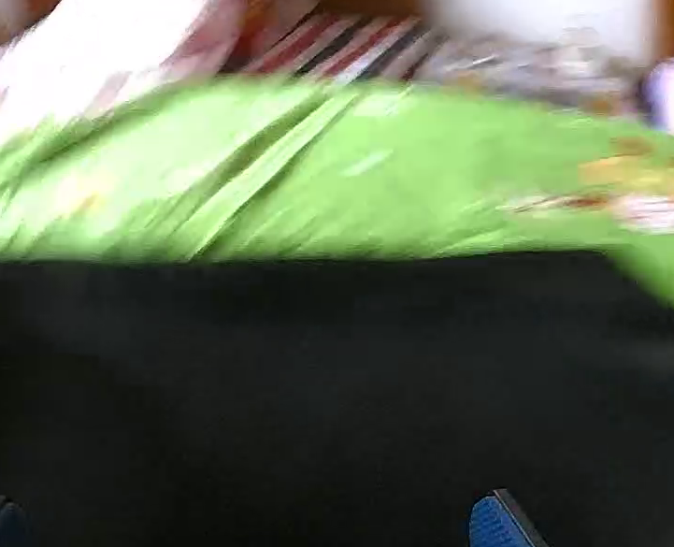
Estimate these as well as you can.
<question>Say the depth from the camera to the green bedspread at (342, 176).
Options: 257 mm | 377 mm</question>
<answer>377 mm</answer>
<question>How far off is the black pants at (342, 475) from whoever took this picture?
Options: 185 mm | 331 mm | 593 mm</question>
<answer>185 mm</answer>
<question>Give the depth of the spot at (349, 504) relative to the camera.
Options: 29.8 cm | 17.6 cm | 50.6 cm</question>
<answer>17.6 cm</answer>
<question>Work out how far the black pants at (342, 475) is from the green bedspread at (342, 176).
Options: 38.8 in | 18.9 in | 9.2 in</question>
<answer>9.2 in</answer>
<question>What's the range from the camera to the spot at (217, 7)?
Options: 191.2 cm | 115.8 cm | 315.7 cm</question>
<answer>115.8 cm</answer>
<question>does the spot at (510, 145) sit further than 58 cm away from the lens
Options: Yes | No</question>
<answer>No</answer>
